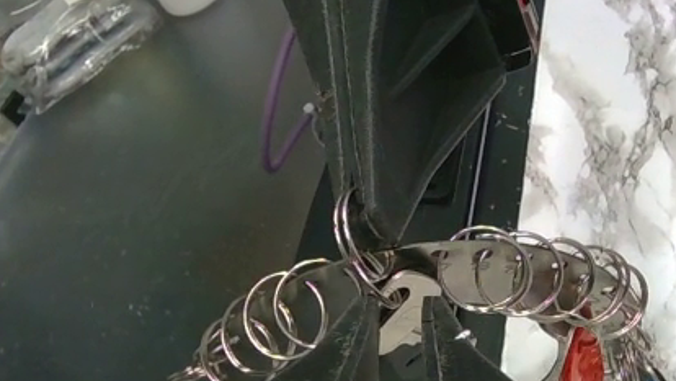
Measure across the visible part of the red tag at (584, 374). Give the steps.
Real span ≈ 1.2 cm
Endpoints: (563, 369), (603, 379)
Apparent span = √((603 − 563)² + (379 − 369)²) = 41 px
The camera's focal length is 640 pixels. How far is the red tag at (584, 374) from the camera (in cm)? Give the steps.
Distance = focal length × real span ÷ apparent span = 640 × 1.2 ÷ 41 = 18.7 cm
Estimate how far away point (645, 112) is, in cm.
47.6
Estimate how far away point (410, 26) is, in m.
0.180
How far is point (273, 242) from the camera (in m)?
0.495
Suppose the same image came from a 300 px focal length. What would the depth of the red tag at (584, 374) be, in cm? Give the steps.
Distance = focal length × real span ÷ apparent span = 300 × 1.2 ÷ 41 = 8.8 cm
